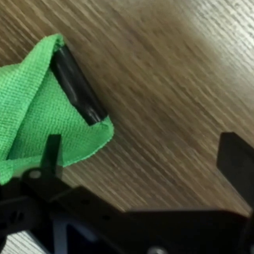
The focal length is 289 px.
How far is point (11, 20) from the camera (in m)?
0.168
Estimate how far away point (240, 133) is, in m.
0.179
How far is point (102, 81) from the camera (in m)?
0.175
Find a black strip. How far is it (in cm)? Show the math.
Position in the image: (78, 84)
Endpoints: (54, 51), (97, 122)
Size in pixels = sqrt((97 - 54)**2 + (122 - 51)**2) = 83 px
True size ~ 4.9 cm
Depth = focal length * true size / size in pixels = 289 * 4.9 / 83 = 17.1 cm
